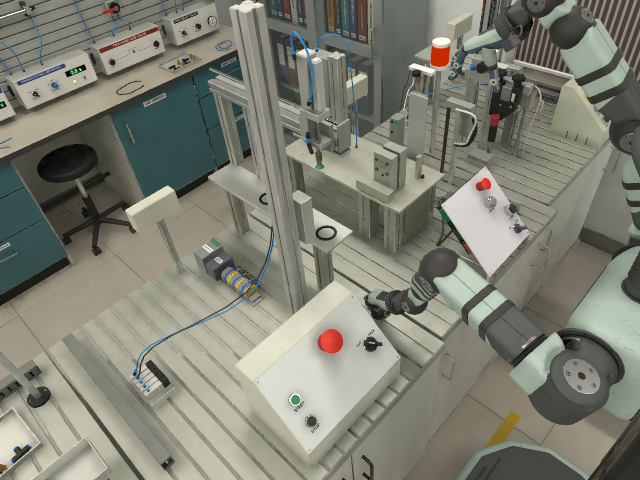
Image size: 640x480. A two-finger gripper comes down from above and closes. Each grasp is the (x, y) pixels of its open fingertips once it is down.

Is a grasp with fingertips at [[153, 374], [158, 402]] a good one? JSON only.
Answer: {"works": false, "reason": "finger_hits_object"}

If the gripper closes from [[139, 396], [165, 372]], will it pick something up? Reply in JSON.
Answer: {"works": true}

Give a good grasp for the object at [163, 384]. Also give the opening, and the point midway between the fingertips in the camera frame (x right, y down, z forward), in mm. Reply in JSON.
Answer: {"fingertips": [[137, 394], [166, 373]], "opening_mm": 89, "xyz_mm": [-456, 391, 1345]}

